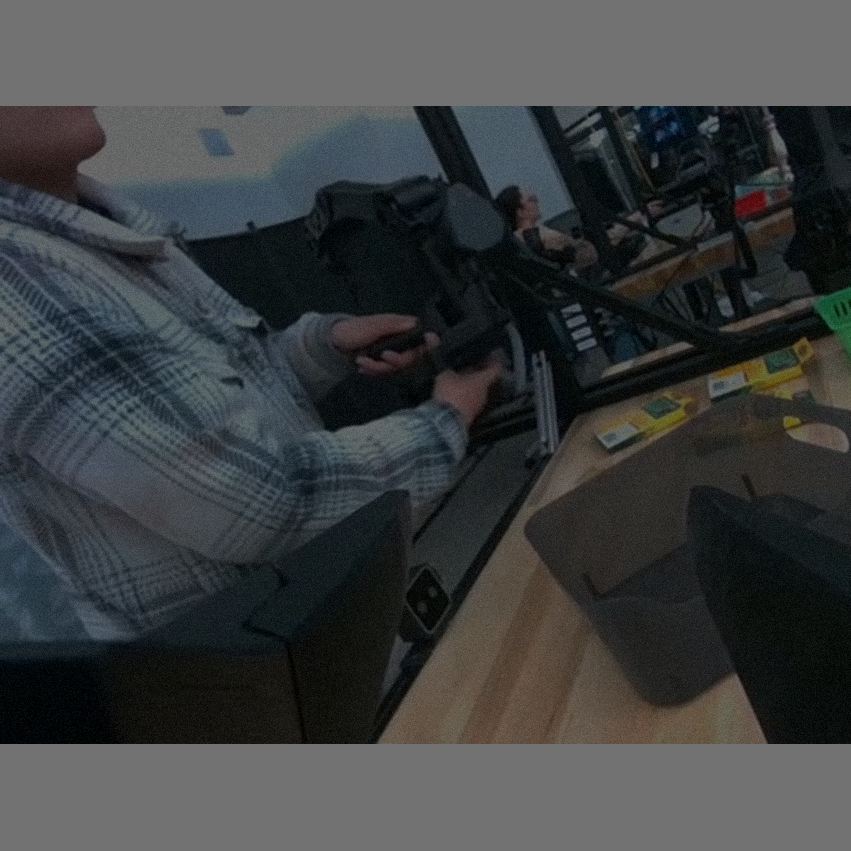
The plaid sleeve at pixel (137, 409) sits forty-one centimetres from the gripper's fingertips.
